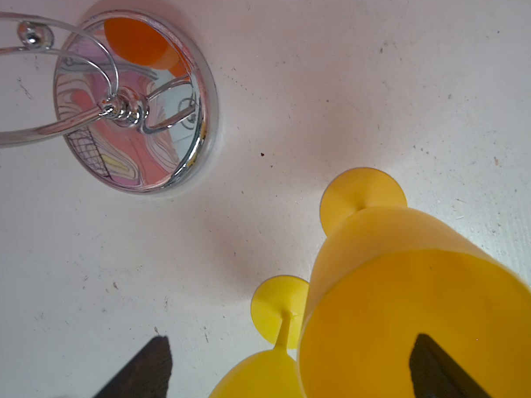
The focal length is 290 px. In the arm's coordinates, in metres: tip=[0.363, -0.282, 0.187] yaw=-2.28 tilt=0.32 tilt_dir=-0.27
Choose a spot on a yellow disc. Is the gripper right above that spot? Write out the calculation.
Yellow disc: at (359, 189)
Spot straight below the gripper: (308, 213)
Offset right in the image ≈ 0.044 m
Offset up in the image ≈ 0.022 m
Image right, in the arm's axes = (cos(yaw), sin(yaw)) = (cos(-2.28), sin(-2.28)) = (-0.651, -0.759)
Image up, in the arm's axes = (-sin(yaw), cos(yaw)) = (0.759, -0.651)
Move = offset right × image right + offset up × image up = 0.044 × (-0.651, -0.759) + 0.022 × (0.759, -0.651) = (-0.012, -0.048) m
Target = tip + move = (0.363, -0.282) + (-0.012, -0.048) = (0.351, -0.330) m
Distance to move = √((-0.012)² + (-0.048)²) = 0.049 m
Lined up (within 0.02 m)? 0.049 ≥ 0.02, so no
